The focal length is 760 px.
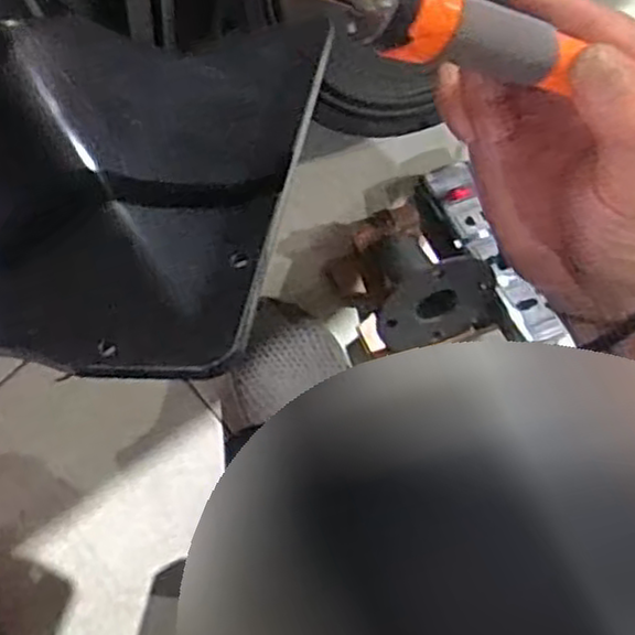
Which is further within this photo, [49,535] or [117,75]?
[49,535]

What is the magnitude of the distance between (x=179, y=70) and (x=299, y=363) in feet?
1.38

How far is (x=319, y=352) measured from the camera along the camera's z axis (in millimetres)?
678

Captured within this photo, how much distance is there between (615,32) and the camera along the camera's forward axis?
0.24 metres

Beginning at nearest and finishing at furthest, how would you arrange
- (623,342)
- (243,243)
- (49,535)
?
(243,243) → (623,342) → (49,535)

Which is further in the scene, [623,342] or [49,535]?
[49,535]

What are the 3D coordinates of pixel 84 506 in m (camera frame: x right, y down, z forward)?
(-0.204, 0.161, 0.674)

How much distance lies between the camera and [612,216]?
26.3 cm

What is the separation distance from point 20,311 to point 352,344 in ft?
1.66

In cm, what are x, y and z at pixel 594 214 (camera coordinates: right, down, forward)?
(8.9, -3.6, 26.8)

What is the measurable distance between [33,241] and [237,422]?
47.2cm

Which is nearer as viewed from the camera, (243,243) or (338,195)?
(243,243)

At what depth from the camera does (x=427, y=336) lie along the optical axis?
0.69 m

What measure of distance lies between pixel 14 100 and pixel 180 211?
0.07 m

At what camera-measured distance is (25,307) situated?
0.766ft

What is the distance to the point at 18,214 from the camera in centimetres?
24.0

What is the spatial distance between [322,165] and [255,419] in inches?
9.97

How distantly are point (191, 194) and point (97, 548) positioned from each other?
20.06 inches

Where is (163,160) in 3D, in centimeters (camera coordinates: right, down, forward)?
(-5.1, -5.2, 24.7)

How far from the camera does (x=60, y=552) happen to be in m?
0.66

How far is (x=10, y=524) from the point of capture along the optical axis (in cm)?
65.5

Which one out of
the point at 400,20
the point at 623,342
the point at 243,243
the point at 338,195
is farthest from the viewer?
the point at 338,195

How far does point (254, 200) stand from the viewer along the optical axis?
24.0 centimetres
